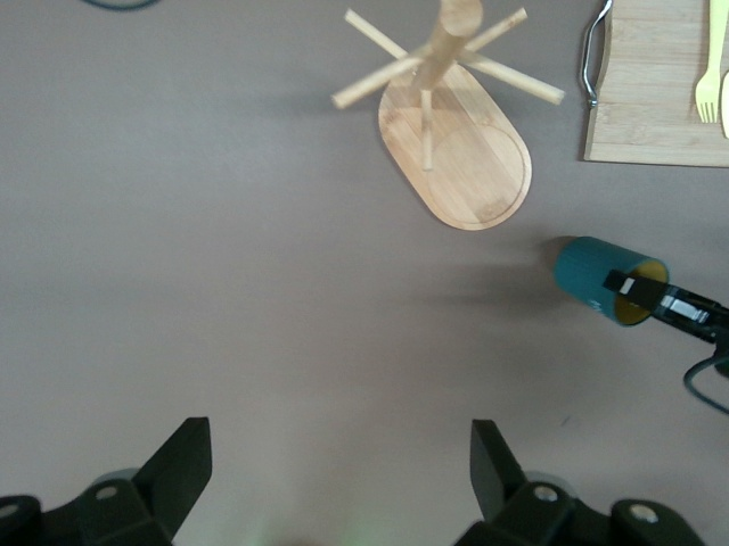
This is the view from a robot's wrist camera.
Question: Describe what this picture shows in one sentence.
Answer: A black gripper's jaws are at the bottom of a view over a gray surface holding a wooden rack with pegs, a teal cup held by another black gripper, and a wooden board with light yellow utensils on it.

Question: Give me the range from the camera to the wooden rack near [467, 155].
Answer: 21.2 in

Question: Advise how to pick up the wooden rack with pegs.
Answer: Grip its central post, clear of the pegs.

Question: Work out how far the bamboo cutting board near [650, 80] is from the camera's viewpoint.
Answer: 20.0 in

